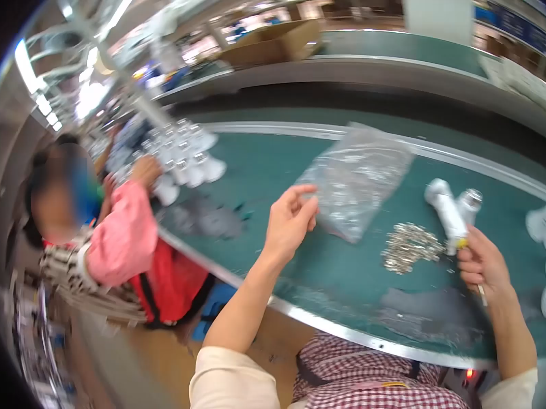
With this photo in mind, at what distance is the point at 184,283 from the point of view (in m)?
0.616

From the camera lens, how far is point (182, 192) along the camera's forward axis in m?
0.601

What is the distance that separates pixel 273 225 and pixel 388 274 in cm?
20.0

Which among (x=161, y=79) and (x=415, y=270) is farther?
(x=161, y=79)

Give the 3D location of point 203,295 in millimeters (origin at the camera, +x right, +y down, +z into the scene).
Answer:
(-252, 319, 664)

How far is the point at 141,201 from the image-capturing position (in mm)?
389

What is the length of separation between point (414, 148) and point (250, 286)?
392mm

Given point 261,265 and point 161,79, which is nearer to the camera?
point 261,265

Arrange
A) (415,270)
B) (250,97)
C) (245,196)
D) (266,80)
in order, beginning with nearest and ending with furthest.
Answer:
(415,270), (245,196), (266,80), (250,97)

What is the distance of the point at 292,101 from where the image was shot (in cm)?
106.5

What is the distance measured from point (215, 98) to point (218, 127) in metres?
0.709

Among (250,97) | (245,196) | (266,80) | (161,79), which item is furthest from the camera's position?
(161,79)

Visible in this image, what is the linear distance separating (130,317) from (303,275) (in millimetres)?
592

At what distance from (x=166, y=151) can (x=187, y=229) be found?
1.028ft

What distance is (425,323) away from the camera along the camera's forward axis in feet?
0.718

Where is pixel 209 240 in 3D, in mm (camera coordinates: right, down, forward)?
(-147, 83, 463)

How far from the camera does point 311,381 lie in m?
0.290

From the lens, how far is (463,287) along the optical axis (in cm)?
21.3

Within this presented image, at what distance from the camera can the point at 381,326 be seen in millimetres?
252

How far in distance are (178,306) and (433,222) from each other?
0.746m

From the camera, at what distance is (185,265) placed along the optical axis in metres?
0.649

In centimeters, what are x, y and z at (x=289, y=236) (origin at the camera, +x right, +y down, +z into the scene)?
(2.2, 4.2, 27.3)
